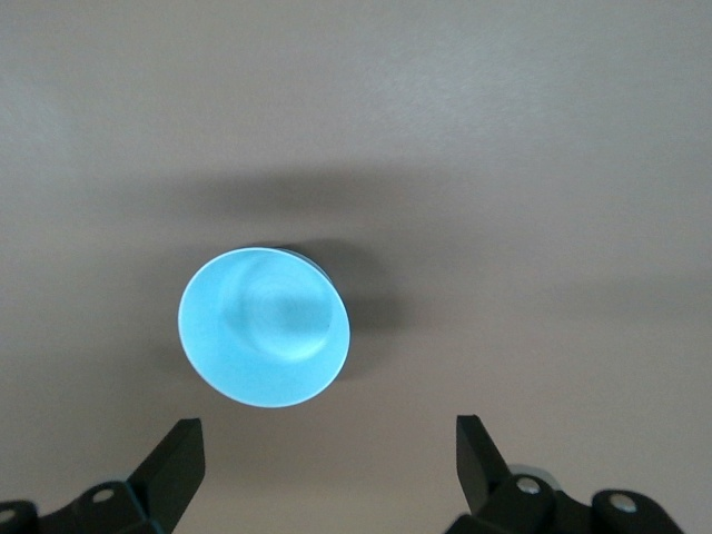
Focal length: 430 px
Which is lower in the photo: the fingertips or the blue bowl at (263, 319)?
The fingertips are lower in the photo.
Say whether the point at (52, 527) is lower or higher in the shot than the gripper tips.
In the shot, the point at (52, 527) appears lower than the gripper tips.
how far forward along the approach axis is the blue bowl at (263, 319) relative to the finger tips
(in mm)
About 184 millimeters along the axis.
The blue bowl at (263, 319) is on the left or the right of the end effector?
I'd say left.
